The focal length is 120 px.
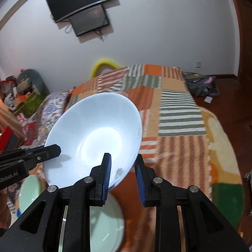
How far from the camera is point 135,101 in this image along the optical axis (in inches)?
17.51

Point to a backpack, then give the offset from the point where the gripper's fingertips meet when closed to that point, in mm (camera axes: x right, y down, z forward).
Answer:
[199,85], offset (846, -502, 986)

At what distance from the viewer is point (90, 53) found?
3.942 ft

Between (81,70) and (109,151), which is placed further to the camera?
(81,70)

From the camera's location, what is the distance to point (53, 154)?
0.141 m

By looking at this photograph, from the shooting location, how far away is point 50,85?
56.01 inches

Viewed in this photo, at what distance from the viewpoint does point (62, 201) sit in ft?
0.194

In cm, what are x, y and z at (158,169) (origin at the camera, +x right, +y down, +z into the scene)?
(6.9, 9.1, 23.4)

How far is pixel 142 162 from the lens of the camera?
98 millimetres

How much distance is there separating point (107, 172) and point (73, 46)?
1535 mm

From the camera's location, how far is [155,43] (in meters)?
1.136

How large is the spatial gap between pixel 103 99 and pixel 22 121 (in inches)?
41.70

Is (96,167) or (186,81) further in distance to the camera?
(186,81)

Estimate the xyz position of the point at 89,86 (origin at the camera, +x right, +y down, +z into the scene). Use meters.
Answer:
(-0.237, -0.261, 0.731)

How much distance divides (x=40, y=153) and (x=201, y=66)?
1900 millimetres

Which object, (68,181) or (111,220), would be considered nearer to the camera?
(68,181)

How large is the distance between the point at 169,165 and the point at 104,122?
0.164 meters

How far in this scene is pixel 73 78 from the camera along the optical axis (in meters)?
1.410
